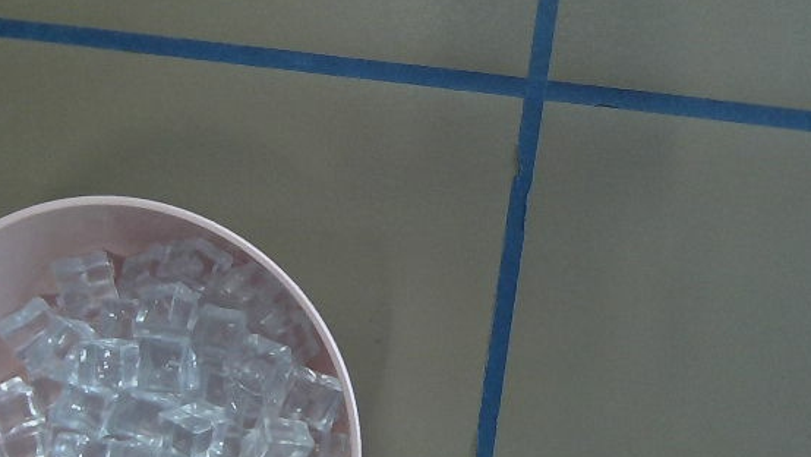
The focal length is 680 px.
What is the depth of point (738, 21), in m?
0.338
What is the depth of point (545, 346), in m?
0.349
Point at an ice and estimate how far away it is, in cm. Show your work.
Location: (8, 403)
Edge pixels: (1, 384), (18, 429)
Apparent size = sqrt((18 - 1)**2 + (429 - 384)**2) = 48 px
True size ~ 2.3 cm
Distance from the camera = focal length * true size / apparent size = 680 * 2.3 / 48 = 32.6 cm
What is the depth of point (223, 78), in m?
0.355
